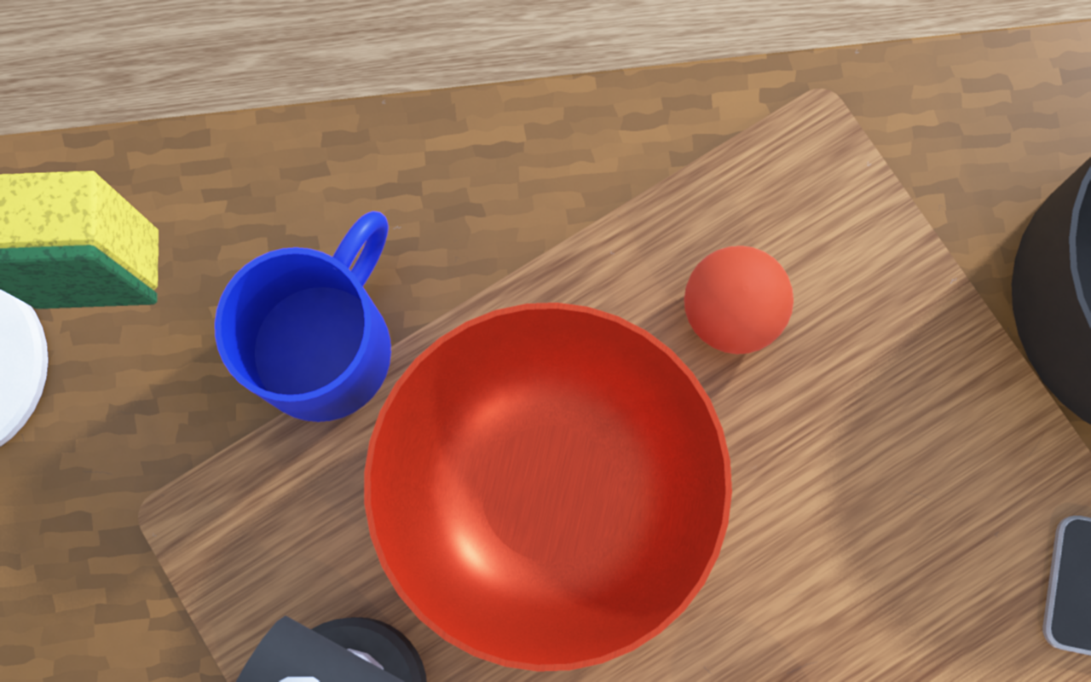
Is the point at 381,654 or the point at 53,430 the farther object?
the point at 53,430

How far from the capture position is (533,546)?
0.725 meters

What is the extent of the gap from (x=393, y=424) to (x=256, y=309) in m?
0.105

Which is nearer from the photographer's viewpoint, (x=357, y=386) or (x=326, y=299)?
(x=357, y=386)

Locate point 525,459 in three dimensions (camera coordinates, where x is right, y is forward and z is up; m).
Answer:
(-0.011, 0.733, -0.063)

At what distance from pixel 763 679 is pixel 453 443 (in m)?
0.202

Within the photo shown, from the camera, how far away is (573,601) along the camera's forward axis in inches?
27.88

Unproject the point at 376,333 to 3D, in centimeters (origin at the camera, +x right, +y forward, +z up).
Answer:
(-8.5, 69.1, 0.4)

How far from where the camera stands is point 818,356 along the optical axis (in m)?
0.745

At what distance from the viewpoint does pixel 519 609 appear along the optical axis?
2.308 ft

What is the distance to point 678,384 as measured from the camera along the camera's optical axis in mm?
690

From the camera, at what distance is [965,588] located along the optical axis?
0.722 meters

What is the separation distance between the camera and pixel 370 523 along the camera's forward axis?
0.662 m

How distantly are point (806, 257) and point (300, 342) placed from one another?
28.0 centimetres

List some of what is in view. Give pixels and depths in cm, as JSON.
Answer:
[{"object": "sponge", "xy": [74, 243], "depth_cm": 54.2}, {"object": "ball", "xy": [738, 299], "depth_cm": 69.4}]

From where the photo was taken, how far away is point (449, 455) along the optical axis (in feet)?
2.378

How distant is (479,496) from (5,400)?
25.8 cm

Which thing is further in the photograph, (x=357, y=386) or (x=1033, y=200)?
(x=1033, y=200)
